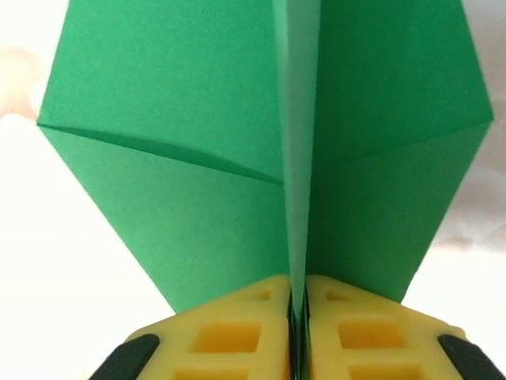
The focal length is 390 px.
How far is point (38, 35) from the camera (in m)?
0.122
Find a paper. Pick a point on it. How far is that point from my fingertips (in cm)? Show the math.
Where the fingertips would meet: pixel (300, 293), depth ≈ 9.3 cm
Paper: pixel (267, 103), depth ≈ 6.9 cm
Forward = object depth - fingertip depth = 6.9 - 9.3 = -2.4 cm
Right of the fingertips ≈ -0.6 cm
Down from the fingertips ≈ -4.3 cm
Straight-line distance = √(forward² + right² + down²) = √((-2.4)² + (-0.6)² + (-4.3)²) = 5.0 cm
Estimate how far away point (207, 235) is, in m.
0.083
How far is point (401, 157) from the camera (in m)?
0.070
